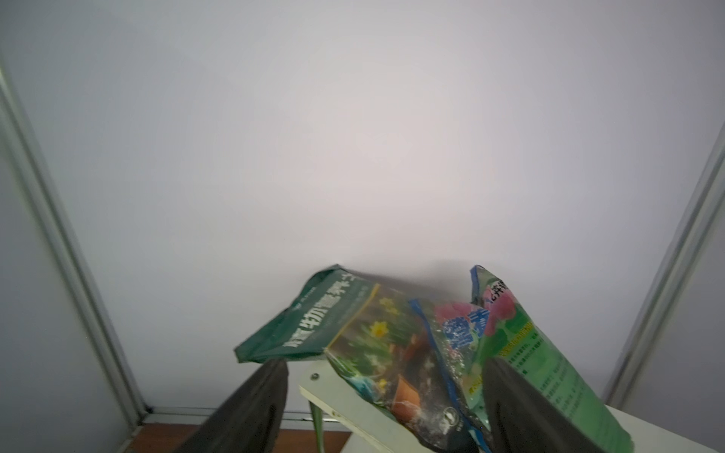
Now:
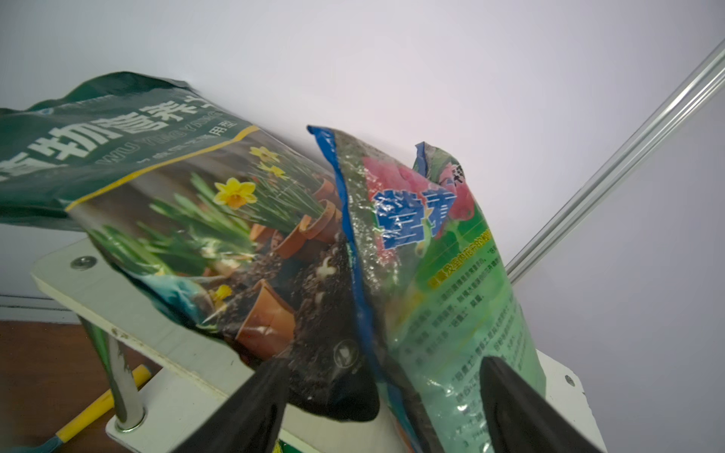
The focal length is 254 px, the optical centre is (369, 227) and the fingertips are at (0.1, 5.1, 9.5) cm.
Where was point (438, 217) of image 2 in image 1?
[480, 326]
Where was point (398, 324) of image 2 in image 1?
[471, 391]
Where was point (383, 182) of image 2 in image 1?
[444, 316]
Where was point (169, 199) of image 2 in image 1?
[354, 338]
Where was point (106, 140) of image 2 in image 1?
[323, 314]
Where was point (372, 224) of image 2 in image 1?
[443, 338]
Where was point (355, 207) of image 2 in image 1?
[434, 331]
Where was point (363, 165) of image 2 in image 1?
[433, 311]
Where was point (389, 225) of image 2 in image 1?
[451, 337]
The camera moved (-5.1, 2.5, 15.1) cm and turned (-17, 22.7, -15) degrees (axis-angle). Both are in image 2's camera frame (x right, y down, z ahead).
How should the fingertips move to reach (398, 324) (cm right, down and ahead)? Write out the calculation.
Match in image 1: (471, 391)
Lens distortion: small, but non-square pixels can throw off triangulation
Estimated depth ≈ 12.8 cm
Right of the camera ≈ 1.4 cm
Down from the camera ≈ 4.6 cm
Offset = (right, down, depth) − fingertips = (1.4, 4.6, 12.8) − (0.1, 5.1, 9.5) = (1.3, -0.5, 3.3) cm
Would closing now pinch that exact spot? no
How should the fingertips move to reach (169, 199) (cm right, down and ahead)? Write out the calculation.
Match in image 1: (354, 338)
Lens distortion: small
Corrected for the turn = (354, 338) rotated by (17, -22.7, 15) degrees = (230, 243)
Shift in x = 230 − 169 = 61 px
Pixels from centre = 230 − 369 = -139 px
Depth = (focal length × move right − pixels from centre × move ahead) ÷ shift = (254 × (-5.1) − (-139) × 15.1) ÷ 61 = (-1295.4 − (-2098.9)) ÷ 61 = 803.5 ÷ 61 = 13.2 cm
Right of the camera ≈ -10.5 cm
Down from the camera ≈ -1.3 cm
Offset = (right, down, depth) − fingertips = (-10.5, -1.3, 13.2) − (0.1, 5.1, 9.5) = (-10.6, -6.4, 3.7) cm
Would closing now pinch that exact spot? no
